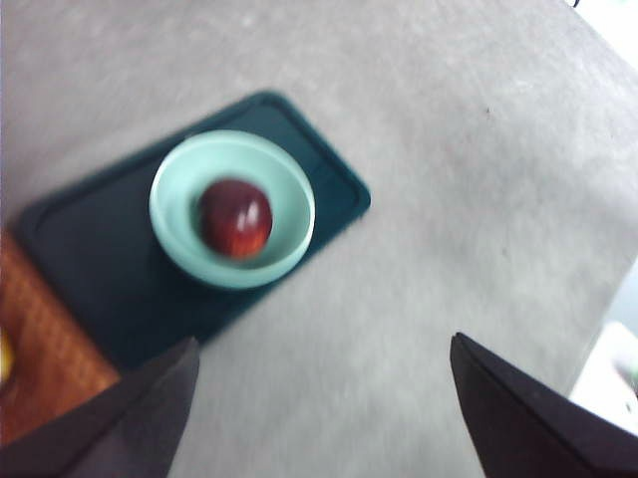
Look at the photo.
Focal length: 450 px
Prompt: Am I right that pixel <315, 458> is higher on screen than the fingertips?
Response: no

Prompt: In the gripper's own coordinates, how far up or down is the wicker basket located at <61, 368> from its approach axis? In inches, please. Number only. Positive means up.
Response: -3.6

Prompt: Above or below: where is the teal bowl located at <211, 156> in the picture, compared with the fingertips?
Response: above

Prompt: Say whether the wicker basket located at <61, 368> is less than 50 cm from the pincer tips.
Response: yes

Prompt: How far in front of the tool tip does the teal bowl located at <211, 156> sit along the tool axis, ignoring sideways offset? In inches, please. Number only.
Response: 10.6

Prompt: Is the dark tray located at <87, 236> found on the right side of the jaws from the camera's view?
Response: no

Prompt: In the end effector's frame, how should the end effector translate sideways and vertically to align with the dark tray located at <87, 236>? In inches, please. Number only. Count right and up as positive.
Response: -7.3, -1.9

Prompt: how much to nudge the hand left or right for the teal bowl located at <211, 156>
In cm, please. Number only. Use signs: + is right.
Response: -9.6

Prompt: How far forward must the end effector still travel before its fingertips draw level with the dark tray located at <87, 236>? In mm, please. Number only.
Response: 223

